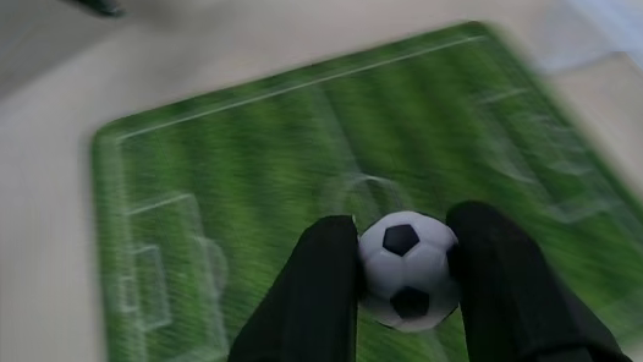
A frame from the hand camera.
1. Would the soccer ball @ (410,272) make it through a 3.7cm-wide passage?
yes
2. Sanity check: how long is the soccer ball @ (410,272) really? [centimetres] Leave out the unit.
2.2
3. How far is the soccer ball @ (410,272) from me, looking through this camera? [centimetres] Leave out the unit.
8.4
